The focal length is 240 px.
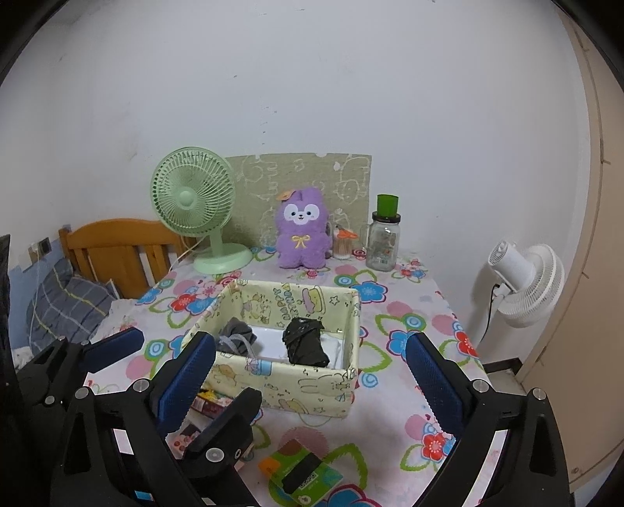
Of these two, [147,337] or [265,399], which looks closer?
[265,399]

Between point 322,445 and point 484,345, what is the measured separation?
1.06m

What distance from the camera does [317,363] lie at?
0.25 meters

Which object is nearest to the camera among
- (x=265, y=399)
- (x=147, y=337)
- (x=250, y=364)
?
(x=250, y=364)

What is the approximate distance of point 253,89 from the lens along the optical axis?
1.727 feet

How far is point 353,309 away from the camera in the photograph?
29.9 centimetres

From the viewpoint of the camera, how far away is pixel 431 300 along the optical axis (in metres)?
0.47

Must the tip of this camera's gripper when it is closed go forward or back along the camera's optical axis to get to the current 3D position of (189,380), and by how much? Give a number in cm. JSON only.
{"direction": "back", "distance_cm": 5.0}

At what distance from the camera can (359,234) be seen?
0.70 m

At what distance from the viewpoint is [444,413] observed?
0.07 metres

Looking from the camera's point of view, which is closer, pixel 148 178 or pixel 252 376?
pixel 252 376

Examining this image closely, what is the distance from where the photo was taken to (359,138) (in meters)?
0.58

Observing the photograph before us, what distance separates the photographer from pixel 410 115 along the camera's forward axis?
0.53 meters

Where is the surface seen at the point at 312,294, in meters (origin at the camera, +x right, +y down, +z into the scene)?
(0.003, 0.039, 0.346)

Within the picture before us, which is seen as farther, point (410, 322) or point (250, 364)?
point (410, 322)

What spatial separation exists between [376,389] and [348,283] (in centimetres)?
28.6

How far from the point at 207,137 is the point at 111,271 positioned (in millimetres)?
742

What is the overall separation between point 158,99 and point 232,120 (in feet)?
1.00

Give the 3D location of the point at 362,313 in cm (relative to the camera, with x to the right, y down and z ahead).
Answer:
(9.8, 8.8, 44.1)

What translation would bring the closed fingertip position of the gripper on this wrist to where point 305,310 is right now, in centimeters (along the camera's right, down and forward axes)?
(-0.9, 2.8, 22.8)

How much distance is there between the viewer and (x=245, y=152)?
24.26 inches

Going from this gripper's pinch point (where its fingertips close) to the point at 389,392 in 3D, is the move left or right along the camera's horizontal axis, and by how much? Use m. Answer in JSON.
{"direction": "right", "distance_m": 0.106}

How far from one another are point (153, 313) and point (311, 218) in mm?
437

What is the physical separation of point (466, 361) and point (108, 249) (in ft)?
4.01

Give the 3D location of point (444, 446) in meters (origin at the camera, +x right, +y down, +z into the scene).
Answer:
(0.161, 0.215, 0.193)

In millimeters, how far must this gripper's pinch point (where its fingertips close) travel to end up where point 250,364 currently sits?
123

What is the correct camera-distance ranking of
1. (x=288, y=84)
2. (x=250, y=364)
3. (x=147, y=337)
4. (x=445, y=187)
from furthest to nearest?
(x=445, y=187) → (x=288, y=84) → (x=147, y=337) → (x=250, y=364)
